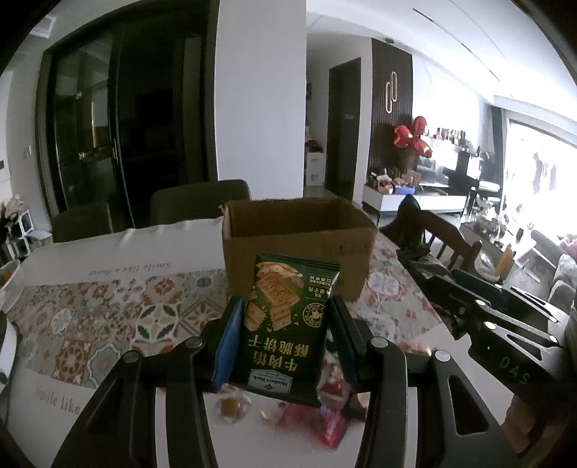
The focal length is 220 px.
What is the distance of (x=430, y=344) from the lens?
0.287 m

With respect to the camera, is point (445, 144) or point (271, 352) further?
point (445, 144)

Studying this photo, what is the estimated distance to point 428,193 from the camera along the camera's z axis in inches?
96.67

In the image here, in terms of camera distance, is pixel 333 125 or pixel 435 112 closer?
pixel 435 112

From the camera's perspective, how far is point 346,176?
3.050 meters

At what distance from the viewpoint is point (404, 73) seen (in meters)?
1.830

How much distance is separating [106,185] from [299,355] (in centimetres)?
181.3

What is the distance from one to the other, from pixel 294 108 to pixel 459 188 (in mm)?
3150

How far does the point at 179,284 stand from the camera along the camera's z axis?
0.419 metres

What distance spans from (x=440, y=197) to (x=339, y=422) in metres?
3.173

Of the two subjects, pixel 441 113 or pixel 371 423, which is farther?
pixel 441 113

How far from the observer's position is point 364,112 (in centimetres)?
218.8

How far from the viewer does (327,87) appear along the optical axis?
285.5cm

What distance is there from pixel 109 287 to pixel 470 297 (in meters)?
0.603

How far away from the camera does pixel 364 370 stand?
64mm

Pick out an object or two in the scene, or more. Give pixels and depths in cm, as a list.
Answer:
- counter (108, 259): 48.3 cm
- open cardboard box (299, 248): 30.3 cm
- green cracker packet (287, 326): 10.4 cm

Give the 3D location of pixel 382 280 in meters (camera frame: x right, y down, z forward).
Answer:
(0.207, 0.076, 0.440)

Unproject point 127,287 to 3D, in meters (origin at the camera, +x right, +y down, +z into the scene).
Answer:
(-0.351, 0.095, 0.396)
